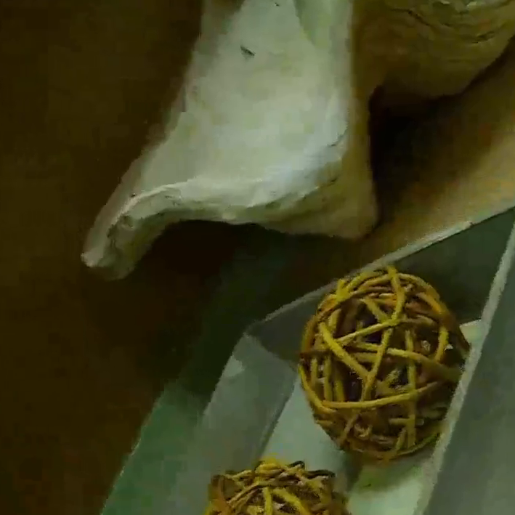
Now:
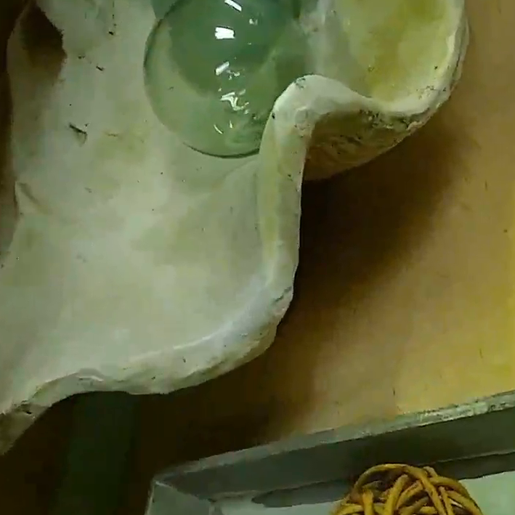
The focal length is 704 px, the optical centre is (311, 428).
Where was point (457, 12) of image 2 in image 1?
out of view
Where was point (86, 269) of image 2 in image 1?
[225, 154]
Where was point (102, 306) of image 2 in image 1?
[223, 176]
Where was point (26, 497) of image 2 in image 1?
[157, 352]
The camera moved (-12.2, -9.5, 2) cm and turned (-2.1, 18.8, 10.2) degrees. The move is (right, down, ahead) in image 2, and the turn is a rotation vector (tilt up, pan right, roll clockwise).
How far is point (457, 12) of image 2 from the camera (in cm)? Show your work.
Same point in image 1: out of view, so can't triangulate
Depth by eye ≈ 33.7 cm
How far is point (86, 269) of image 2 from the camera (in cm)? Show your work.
Same point in image 1: (225, 154)
Lens distortion: too large to triangulate
Depth by eye ≈ 44.3 cm
